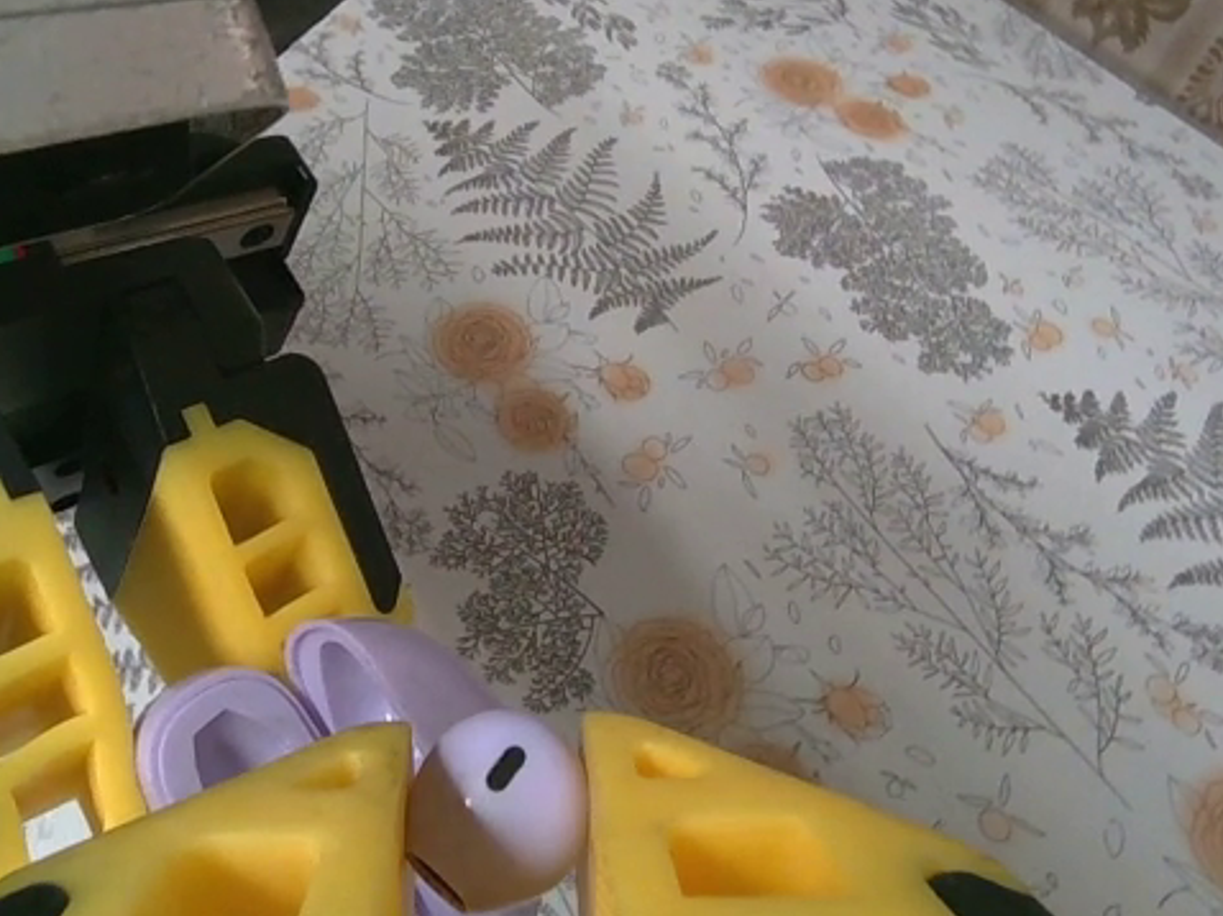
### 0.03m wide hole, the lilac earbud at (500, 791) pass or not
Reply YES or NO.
YES

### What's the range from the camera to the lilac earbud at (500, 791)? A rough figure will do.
0.08m from the camera.

